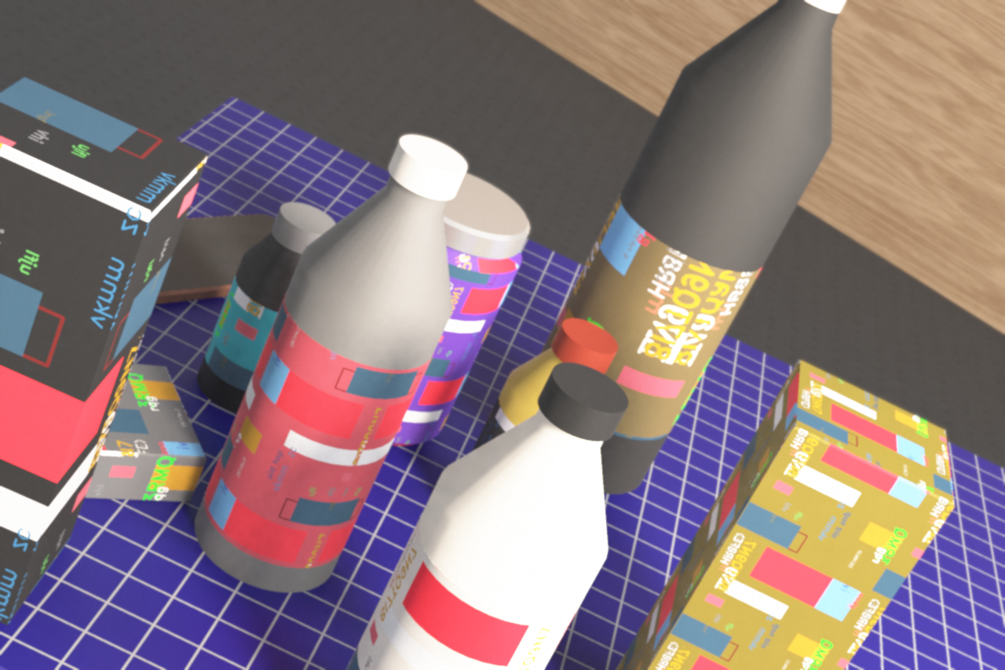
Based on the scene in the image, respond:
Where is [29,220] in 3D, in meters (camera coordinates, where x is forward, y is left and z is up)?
(0.553, 0.165, 0.040)

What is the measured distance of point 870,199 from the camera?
345.4 centimetres

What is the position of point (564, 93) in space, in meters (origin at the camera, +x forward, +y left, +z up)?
(3.526, -0.137, 0.538)

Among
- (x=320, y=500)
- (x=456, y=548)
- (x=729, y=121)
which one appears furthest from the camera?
(x=729, y=121)

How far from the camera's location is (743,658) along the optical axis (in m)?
0.67

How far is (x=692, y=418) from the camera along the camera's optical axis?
3.393 feet

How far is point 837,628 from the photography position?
0.66m

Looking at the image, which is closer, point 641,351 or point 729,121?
point 729,121

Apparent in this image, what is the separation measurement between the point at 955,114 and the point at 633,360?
265.5 cm

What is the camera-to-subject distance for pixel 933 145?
3359 mm

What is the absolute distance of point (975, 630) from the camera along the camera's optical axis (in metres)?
0.95

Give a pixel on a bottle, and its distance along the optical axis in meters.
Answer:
[504, 541], 0.561 meters

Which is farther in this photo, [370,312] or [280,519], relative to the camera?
[280,519]

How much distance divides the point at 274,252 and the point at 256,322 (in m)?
0.04

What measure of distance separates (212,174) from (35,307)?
1.616 feet

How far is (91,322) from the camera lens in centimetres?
56.7

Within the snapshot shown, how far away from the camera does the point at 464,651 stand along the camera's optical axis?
1.899 ft

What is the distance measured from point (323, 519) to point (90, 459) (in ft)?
0.35
